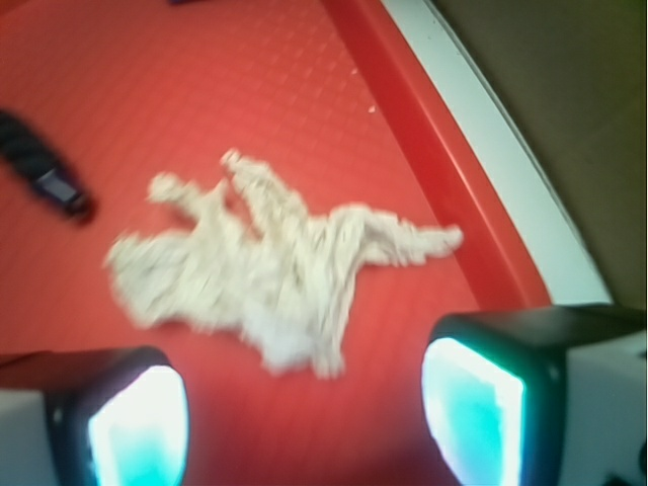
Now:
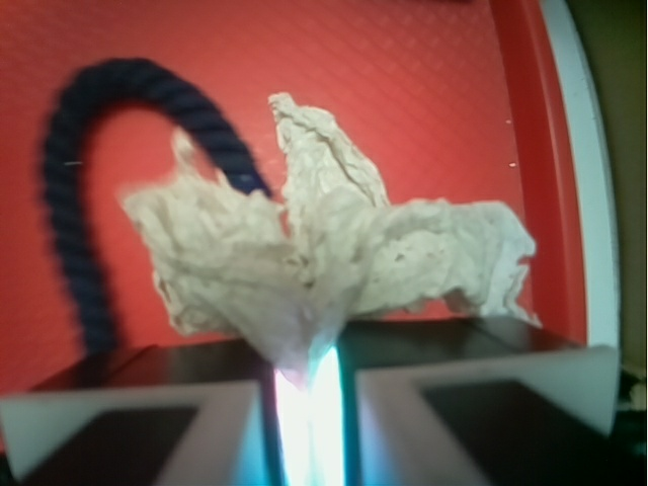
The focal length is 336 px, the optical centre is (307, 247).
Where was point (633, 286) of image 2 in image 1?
[580, 203]
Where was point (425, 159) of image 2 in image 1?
[265, 117]
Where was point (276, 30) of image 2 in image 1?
[83, 38]
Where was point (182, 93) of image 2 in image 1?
out of view
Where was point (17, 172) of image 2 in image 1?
out of view
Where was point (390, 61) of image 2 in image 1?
[206, 35]
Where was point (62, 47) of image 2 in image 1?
out of view
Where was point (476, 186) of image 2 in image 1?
[334, 133]
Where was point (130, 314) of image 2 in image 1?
out of view
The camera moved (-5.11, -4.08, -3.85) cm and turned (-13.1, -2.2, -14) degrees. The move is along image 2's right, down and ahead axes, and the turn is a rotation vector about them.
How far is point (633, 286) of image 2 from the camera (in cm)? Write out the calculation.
Same point in image 1: (580, 203)
Lens distortion: too large to triangulate
Depth ~ 16.7 cm
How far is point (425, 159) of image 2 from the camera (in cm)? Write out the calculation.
Same point in image 1: (265, 117)
Lens distortion: small
Without the rotation = (265, 117) rotated by (13.1, 2.2, 14) degrees = (320, 14)
Disparity in y = 14 - 159 = -145 px
Pixels from centre = 14 - 247 = -233 px
Depth = (focal length * move down - pixels from centre * move ahead) / disparity = (336 * (-4.08) - (-233) * (-3.85)) / (-145) = (-1370.88 - 897.05) / (-145) = -2267.93 / (-145) = 15.6 cm
